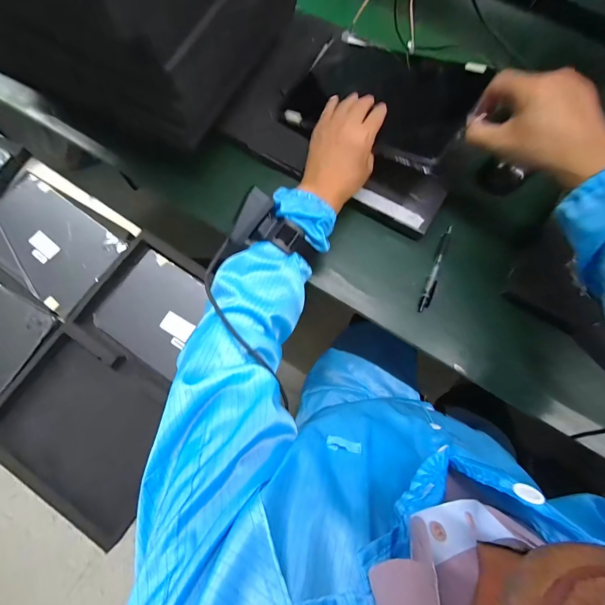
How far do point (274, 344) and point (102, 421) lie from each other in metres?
0.378

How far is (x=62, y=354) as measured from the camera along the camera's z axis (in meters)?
0.497

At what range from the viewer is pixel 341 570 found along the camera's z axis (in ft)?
0.526

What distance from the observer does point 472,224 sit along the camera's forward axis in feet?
1.415

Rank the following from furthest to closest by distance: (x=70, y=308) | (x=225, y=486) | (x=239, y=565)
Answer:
(x=70, y=308) → (x=225, y=486) → (x=239, y=565)

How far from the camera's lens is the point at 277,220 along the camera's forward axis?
0.357 metres

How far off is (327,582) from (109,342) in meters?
0.499

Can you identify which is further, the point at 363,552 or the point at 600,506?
the point at 600,506

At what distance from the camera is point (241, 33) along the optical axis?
35.3 cm

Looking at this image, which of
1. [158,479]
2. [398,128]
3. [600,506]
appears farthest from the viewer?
[398,128]

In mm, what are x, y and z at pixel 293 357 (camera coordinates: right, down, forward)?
(-41, 233, 1229)

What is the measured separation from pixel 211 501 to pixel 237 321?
0.164 metres

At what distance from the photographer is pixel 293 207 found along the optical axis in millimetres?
343

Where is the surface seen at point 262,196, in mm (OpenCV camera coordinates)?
(-48, -126, 344)

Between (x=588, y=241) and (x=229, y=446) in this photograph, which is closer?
(x=229, y=446)

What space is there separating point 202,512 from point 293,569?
2.63 inches

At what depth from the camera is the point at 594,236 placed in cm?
29.1

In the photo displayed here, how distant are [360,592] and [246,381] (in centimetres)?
16.6

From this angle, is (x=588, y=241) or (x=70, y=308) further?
(x=70, y=308)

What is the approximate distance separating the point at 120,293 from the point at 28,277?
156 millimetres

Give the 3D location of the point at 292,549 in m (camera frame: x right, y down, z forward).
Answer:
(-0.006, 0.138, 0.164)

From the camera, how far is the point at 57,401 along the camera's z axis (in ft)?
1.590

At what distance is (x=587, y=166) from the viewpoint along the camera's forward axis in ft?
0.925
